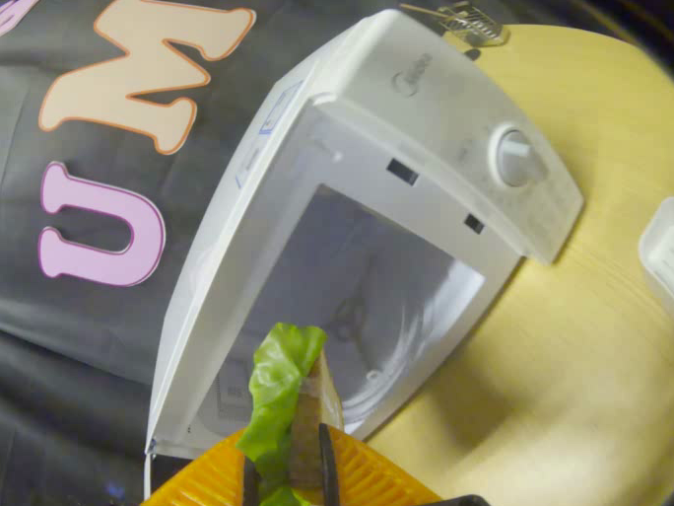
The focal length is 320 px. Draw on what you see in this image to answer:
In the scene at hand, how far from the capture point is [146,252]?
580 mm

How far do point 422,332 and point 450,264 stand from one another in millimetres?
84

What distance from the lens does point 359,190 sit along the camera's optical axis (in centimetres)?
18.1

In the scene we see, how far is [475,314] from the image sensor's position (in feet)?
0.93

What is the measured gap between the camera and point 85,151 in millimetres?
422

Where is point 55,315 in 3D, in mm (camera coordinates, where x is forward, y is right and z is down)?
(535, -691, 147)

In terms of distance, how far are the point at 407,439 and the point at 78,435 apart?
76.7 centimetres

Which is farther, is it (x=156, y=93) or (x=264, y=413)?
(x=156, y=93)

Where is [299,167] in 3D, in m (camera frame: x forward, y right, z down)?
(0.165, -0.019, -0.053)

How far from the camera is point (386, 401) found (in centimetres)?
30.8

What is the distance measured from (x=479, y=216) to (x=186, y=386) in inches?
10.22

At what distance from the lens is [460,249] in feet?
0.78

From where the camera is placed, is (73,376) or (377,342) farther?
(73,376)

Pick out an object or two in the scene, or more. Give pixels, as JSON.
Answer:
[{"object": "open microwave", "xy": [402, 232]}]

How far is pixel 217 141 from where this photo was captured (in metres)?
0.52

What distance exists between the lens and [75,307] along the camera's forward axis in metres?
0.55

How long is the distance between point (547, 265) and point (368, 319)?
224mm

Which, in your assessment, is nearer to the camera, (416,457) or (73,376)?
(416,457)
